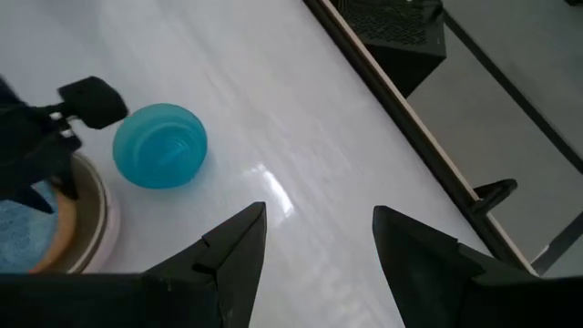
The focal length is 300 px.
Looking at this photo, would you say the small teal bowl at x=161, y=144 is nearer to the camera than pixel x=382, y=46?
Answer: yes
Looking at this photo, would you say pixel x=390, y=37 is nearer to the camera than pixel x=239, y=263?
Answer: no
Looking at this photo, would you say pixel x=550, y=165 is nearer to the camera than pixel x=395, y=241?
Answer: no
